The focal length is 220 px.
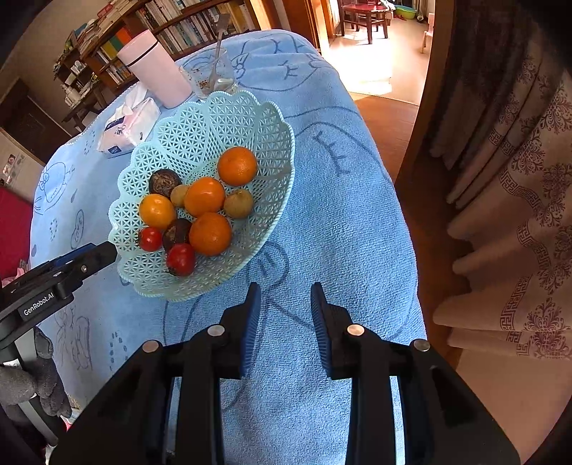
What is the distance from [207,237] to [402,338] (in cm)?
16.7

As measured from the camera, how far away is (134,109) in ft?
0.865

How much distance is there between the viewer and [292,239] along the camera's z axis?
17.8 cm

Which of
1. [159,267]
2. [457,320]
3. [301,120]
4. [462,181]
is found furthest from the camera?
[462,181]

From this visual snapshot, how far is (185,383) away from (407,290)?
14.0 centimetres

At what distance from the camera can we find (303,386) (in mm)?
141

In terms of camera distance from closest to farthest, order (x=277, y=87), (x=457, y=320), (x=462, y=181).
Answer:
(x=277, y=87) → (x=457, y=320) → (x=462, y=181)

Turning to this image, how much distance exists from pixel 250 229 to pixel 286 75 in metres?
0.231

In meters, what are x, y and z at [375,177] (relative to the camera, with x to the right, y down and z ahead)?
(0.074, -0.046, 0.162)

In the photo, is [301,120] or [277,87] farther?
[277,87]

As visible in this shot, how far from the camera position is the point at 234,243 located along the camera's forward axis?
0.187 metres

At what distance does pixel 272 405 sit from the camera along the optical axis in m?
0.141

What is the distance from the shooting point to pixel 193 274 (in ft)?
0.579

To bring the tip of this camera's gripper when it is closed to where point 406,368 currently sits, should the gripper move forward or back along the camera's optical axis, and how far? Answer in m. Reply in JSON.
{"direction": "back", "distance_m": 0.072}

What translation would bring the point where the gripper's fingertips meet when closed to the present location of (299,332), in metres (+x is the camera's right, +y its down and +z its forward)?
(0.011, 0.039, 0.028)

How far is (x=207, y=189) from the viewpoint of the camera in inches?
7.31

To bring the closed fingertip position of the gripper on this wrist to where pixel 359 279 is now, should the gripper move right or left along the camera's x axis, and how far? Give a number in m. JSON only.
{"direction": "right", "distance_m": 0.051}

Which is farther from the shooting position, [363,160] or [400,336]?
[363,160]

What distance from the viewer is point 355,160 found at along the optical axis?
17.0cm

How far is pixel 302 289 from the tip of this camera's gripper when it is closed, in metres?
0.039

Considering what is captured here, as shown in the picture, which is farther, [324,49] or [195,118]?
[324,49]

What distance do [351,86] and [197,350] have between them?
5.605 feet

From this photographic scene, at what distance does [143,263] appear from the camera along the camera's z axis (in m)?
0.187

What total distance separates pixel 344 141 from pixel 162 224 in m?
0.195

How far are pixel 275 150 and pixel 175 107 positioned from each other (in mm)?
268

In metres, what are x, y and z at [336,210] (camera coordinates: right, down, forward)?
(0.040, -0.018, 0.162)

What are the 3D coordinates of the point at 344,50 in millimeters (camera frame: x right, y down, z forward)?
(573, -1742, 1479)
